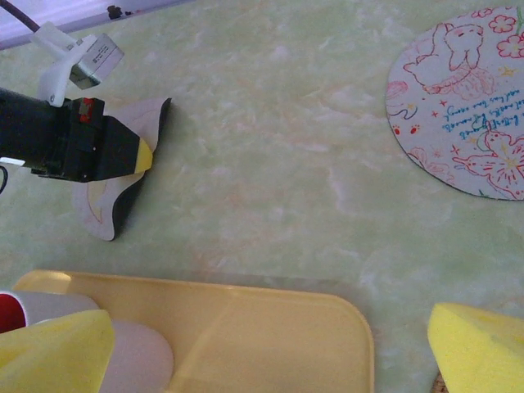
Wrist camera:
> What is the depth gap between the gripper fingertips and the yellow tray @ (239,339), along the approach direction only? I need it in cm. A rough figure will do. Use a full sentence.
Depth-wise, along the approach, the yellow tray @ (239,339) lies in front of the fingers by 12 centimeters.
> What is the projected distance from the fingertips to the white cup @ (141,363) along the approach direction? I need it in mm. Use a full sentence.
The approach-axis offset between the TCP and the white cup @ (141,363) is 85 millimeters.
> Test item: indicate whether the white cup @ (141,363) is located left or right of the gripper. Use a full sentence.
To line up with the white cup @ (141,363), the gripper must shift left.
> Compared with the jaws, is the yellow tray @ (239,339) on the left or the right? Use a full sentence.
To grasp the yellow tray @ (239,339), the jaws have to slide left.
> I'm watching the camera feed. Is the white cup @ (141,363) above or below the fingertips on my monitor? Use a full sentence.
In the shot, the white cup @ (141,363) is below the fingertips.
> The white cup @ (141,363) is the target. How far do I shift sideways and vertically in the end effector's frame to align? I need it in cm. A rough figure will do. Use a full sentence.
In the gripper frame, pointing the fingers straight at the white cup @ (141,363) calls for a shift of 9 centimeters left and 13 centimeters down.
